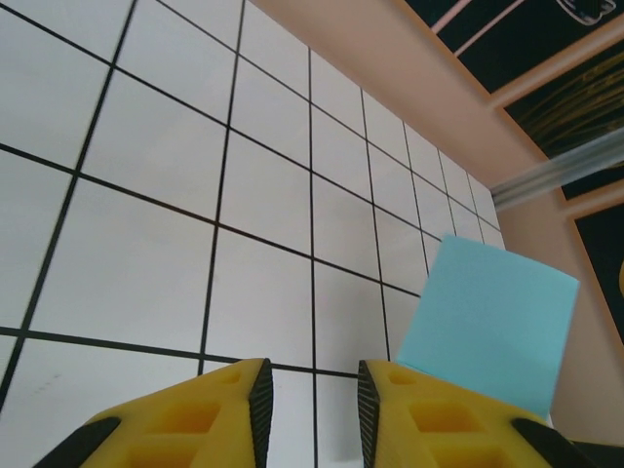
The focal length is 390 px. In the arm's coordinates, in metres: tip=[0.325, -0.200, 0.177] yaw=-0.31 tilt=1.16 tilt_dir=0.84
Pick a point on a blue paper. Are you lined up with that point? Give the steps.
Blue paper: pixel (488, 331)
Spot straight below the gripper: (94, 421)
Offset right in the image ≈ 0.184 m
Offset up in the image ≈ 0.056 m
Image right, in the arm's axes = (cos(yaw), sin(yaw)) = (cos(-0.31), sin(-0.31)) = (0.952, -0.305)
Image up, in the arm's axes = (-sin(yaw), cos(yaw)) = (0.305, 0.952)
Move = offset right × image right + offset up × image up = 0.184 × (0.952, -0.305) + 0.056 × (0.305, 0.952) = (0.192, -0.003) m
Target = tip + move = (0.325, -0.200) + (0.192, -0.003) = (0.517, -0.203) m
Distance to move = √(0.192² + (-0.003)²) = 0.192 m
Lined up (within 0.02 m)? 0.192 ≥ 0.02, so no
